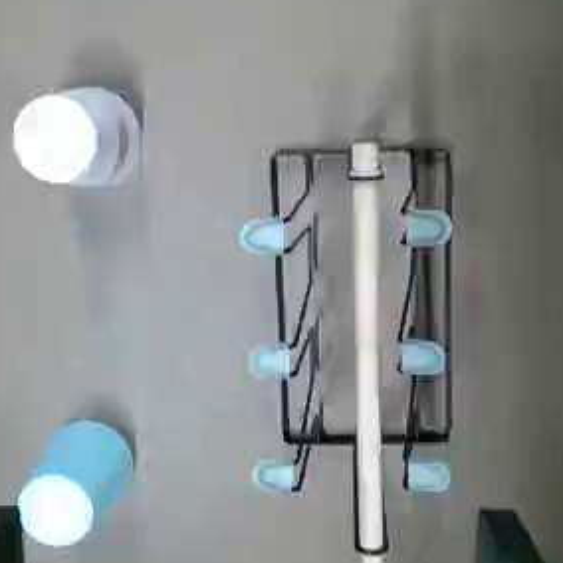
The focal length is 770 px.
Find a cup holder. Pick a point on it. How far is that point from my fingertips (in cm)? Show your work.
Where the fingertips would meet: at (254, 520), depth ≈ 15.6 cm
Cup holder: at (359, 328), depth ≈ 41.5 cm
Forward = object depth − fingertip depth = 41.5 − 15.6 = 25.9 cm
Right of the fingertips ≈ 4.3 cm
Down from the fingertips ≈ -2.0 cm
Straight-line distance = √(forward² + right² + down²) = √(25.9² + 4.3² + (-2.0)²) = 26.3 cm
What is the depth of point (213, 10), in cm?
56.2
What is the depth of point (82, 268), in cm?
60.4
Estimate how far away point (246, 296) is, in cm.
60.0
